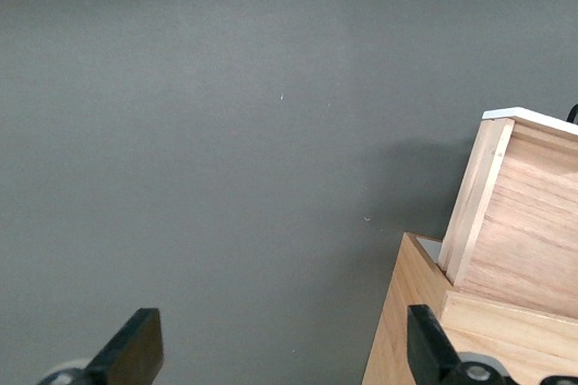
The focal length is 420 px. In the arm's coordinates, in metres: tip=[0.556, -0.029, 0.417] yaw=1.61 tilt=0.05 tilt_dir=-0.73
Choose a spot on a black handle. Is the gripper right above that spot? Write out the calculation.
Black handle: pixel (577, 110)
Spot straight below the gripper: (315, 182)
Offset right in the image ~ 0.268 m
Offset up in the image ~ 0.089 m
Image right, in the arm's axes = (cos(yaw), sin(yaw)) = (cos(1.61), sin(1.61)) = (-0.039, 0.999)
Image up, in the arm's axes = (-sin(yaw), cos(yaw)) = (-0.999, -0.039)
Move = offset right * image right + offset up * image up = 0.268 * (-0.039, 0.999) + 0.089 * (-0.999, -0.039) = (-0.099, 0.264) m
Goal = tip + move = (0.556, -0.029) + (-0.099, 0.264) = (0.457, 0.235) m
Distance to move = sqrt((-0.099)**2 + 0.264**2) = 0.282 m
Lined up (within 0.02 m)? 0.282 >= 0.02, so no
